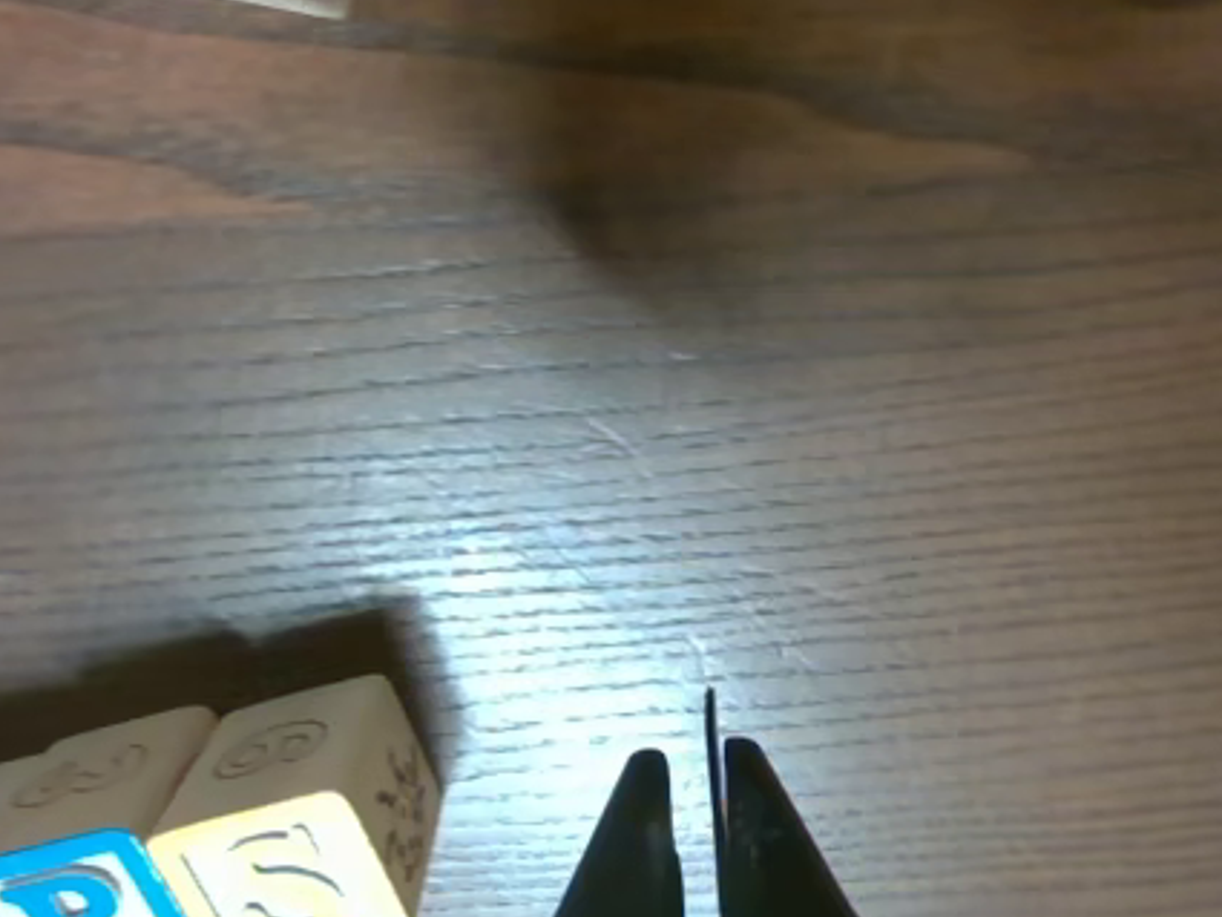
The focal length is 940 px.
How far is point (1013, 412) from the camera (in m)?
0.15
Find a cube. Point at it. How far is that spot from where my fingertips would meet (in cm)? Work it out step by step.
Where the fingertips would meet: pixel (670, 826), depth: about 9.5 cm
Cube: pixel (294, 832), depth: about 13.1 cm
Ahead = object depth - fingertip depth = 13.1 - 9.5 = 3.6 cm
Right of the fingertips: about -5.3 cm
Down from the fingertips: about 1.5 cm
Total distance = sqrt(ahead^2 + right^2 + down^2) = sqrt(3.6^2 + (-5.3)^2 + 1.5^2) = 6.6 cm
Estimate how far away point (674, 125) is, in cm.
12.9
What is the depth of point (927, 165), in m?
0.13
